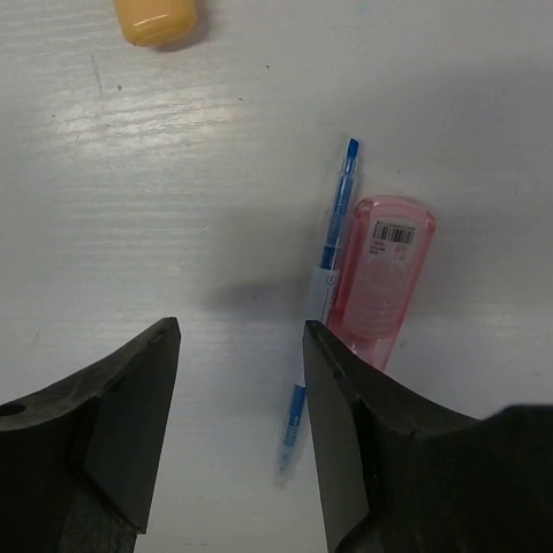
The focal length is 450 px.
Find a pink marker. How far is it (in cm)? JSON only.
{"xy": [393, 227], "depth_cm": 14.9}
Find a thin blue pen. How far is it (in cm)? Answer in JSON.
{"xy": [322, 294], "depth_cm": 16.5}
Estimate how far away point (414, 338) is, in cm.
17.3
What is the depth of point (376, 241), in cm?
15.1
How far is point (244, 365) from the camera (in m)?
0.183
